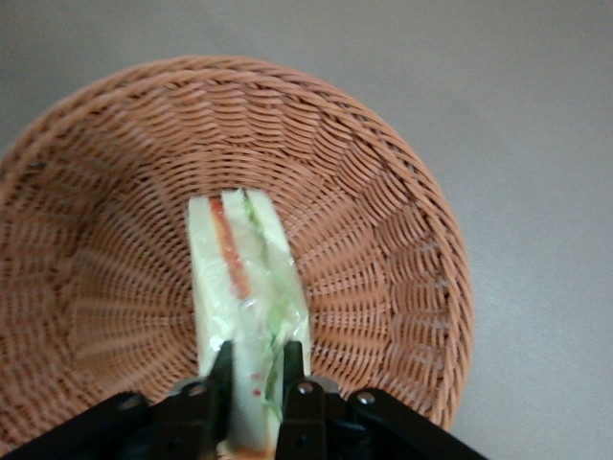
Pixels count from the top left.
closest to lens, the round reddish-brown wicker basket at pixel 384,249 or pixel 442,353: pixel 442,353
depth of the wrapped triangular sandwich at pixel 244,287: 6.5 inches
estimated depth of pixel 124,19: 10.1 inches
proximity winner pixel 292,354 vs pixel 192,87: pixel 292,354
